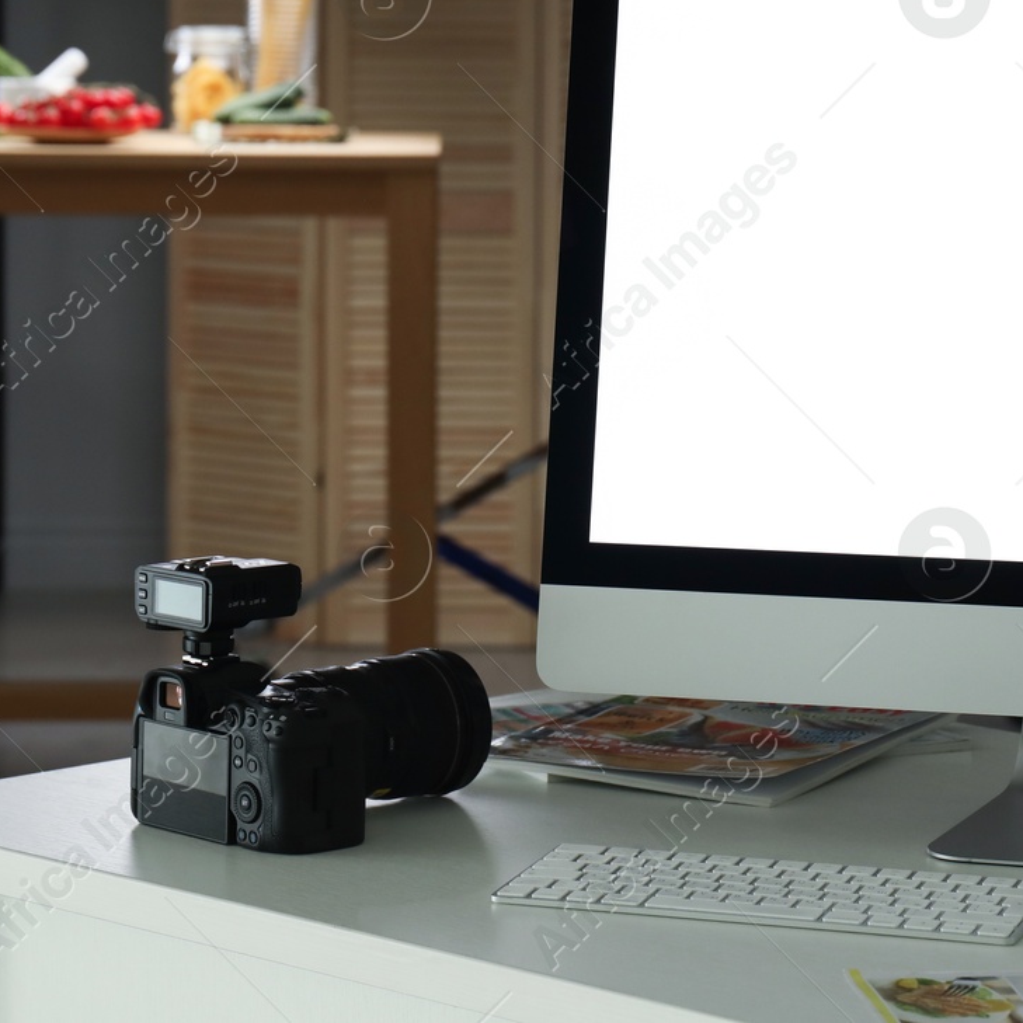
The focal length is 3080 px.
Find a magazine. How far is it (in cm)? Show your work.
Location: (699, 745)
Edges: (497, 741), (942, 750)
Apparent size = √((942 - 497)² + (750 - 741)²) = 445 px
Actual size ≈ 24.8 cm
Distance = focal length × actual size / apparent size = 3080 × 24.8 / 445 = 171.6 cm
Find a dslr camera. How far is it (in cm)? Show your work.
Location: (286, 723)
Edges: (143, 682), (480, 768)
Apparent size = √((480 - 143)² + (768 - 682)²) = 348 px
Actual size ≈ 17.1 cm
Distance = focal length × actual size / apparent size = 3080 × 17.1 / 348 = 151.3 cm
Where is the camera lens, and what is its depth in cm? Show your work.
Location: (414, 719)
Edges: (301, 671), (484, 765)
Apparent size = √((484 - 301)² + (765 - 671)²) = 206 px
Actual size ≈ 10.6 cm
Distance = focal length × actual size / apparent size = 3080 × 10.6 / 206 = 158.5 cm
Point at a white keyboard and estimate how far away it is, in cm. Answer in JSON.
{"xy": [783, 891], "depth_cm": 144.1}
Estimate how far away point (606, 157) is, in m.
1.63
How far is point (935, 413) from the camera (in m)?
1.57
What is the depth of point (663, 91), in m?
1.62
